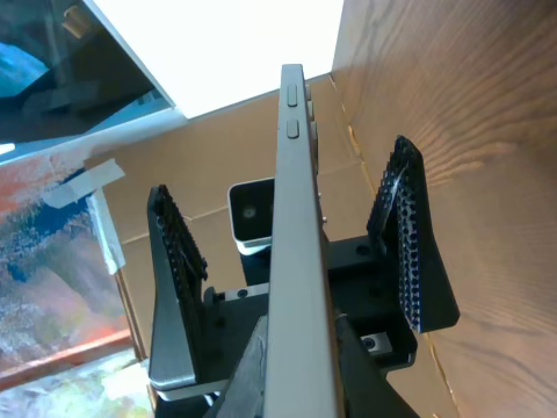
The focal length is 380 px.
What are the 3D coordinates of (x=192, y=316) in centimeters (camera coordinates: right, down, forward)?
(-3.6, 4.5, 15.9)

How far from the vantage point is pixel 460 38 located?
33.9 cm

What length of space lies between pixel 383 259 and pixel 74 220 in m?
0.806

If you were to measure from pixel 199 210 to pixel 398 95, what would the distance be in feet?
1.546

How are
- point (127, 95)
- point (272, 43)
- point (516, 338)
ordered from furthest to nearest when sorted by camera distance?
point (127, 95)
point (272, 43)
point (516, 338)

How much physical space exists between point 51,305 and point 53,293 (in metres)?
0.027

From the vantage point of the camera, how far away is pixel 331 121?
2.738 ft

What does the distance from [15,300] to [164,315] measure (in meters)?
0.851

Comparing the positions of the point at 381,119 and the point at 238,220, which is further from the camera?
the point at 381,119

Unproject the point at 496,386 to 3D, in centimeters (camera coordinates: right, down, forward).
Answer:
(30.8, 25.0, 51.9)

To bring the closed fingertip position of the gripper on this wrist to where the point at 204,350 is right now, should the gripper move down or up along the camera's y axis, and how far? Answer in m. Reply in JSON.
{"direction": "down", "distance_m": 0.032}

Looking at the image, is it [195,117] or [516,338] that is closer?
[516,338]

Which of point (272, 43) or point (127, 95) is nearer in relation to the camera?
point (272, 43)

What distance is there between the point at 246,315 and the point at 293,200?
0.114 meters

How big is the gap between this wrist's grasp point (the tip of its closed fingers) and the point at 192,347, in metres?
0.069

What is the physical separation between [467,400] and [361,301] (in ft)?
2.101

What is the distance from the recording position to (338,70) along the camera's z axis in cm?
78.3

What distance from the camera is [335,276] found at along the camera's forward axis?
0.192 metres

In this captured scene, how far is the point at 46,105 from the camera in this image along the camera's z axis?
2.521ft

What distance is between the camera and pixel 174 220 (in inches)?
6.06

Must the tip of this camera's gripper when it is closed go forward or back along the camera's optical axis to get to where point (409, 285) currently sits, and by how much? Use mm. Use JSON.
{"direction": "forward", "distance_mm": 56}

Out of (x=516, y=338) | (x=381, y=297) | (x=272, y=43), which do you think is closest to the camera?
(x=381, y=297)

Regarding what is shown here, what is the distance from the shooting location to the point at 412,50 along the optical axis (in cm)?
43.6

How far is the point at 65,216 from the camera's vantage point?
0.827m

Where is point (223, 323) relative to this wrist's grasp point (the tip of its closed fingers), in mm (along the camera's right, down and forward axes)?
(-30, 23, 95)

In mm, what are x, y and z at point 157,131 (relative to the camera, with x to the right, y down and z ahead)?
(-266, -170, 837)

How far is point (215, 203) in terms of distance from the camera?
0.808 meters
